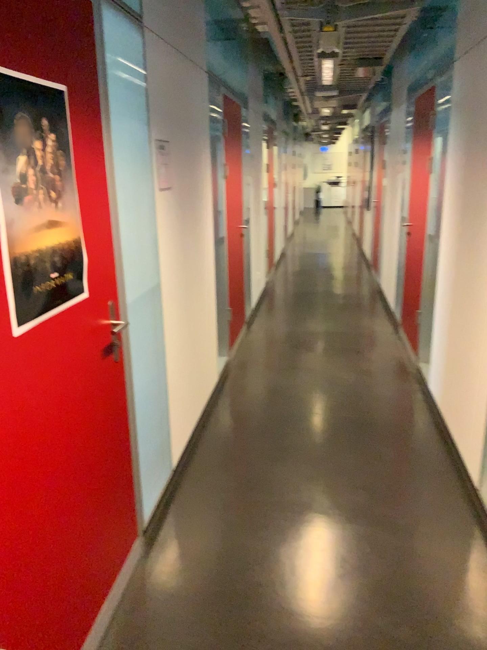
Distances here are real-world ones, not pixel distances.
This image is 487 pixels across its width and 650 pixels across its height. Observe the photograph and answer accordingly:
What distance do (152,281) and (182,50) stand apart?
1.43 m

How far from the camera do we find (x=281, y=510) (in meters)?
2.57

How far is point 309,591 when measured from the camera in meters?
2.08

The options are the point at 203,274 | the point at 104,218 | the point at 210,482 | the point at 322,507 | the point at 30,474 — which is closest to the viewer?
the point at 30,474

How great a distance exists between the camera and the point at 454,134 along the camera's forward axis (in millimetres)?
2766

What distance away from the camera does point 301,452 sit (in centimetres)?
310

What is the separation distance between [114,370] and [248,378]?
2.28 meters

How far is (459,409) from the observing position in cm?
288

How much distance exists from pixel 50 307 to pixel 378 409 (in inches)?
106

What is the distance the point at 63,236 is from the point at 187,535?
155cm

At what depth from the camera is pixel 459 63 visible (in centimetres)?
268

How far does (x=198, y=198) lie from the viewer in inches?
127

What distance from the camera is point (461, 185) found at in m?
2.79

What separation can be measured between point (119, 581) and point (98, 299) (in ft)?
3.47

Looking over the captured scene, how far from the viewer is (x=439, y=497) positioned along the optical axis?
8.66 ft

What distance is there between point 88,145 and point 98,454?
1.04m

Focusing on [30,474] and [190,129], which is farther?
[190,129]

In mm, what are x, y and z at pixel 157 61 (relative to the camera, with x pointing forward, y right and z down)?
(2316, -365, -1101)

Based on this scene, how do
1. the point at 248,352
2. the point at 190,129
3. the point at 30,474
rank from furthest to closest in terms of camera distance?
the point at 248,352 > the point at 190,129 > the point at 30,474

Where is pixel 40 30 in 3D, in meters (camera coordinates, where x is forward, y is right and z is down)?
(1.43, -0.53, -0.76)

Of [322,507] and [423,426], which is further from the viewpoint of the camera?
[423,426]

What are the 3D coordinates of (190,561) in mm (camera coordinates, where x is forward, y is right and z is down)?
(2248, -217, 1012)

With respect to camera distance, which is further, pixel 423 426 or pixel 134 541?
pixel 423 426
